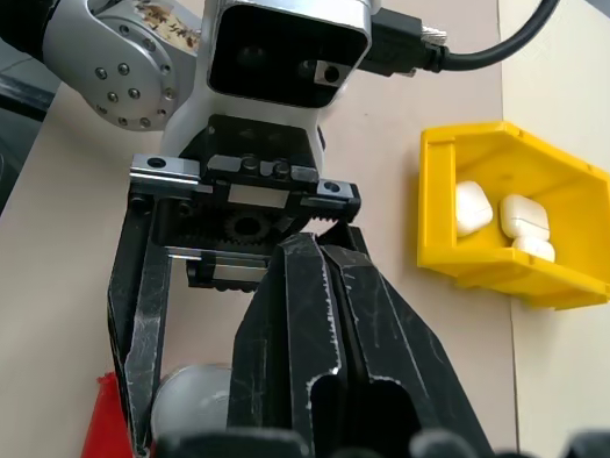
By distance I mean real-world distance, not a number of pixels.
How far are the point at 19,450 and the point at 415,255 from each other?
282 mm

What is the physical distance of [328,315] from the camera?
67mm

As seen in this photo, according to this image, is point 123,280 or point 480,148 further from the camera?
point 480,148

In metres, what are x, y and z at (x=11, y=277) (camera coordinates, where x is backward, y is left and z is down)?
(-0.231, 0.153, 0.025)

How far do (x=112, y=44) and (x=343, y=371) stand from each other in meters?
0.19

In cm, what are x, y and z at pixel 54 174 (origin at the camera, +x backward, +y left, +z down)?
(-25.7, 14.4, -3.1)

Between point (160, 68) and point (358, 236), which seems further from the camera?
point (160, 68)

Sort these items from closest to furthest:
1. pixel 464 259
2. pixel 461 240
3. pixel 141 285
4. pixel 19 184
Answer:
1. pixel 141 285
2. pixel 19 184
3. pixel 464 259
4. pixel 461 240

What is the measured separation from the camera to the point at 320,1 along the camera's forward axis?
112mm

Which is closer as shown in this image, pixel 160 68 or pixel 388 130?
pixel 160 68

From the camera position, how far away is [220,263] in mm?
150

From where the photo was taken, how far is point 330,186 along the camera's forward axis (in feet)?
0.50

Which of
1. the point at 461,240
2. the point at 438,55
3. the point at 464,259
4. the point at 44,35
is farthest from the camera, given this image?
the point at 461,240

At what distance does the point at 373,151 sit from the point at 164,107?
199 mm

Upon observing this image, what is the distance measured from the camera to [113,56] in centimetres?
20.3

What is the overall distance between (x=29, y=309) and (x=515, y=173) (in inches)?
14.61

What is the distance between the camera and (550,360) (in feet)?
1.33

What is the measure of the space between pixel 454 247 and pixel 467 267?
17 millimetres

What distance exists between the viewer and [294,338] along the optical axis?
63 millimetres

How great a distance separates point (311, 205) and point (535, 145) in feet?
0.93

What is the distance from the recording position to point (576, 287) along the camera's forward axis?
34.9 cm

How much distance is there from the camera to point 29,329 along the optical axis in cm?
22.9

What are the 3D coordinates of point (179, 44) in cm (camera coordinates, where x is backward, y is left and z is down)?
(-20.3, 5.6, -8.2)
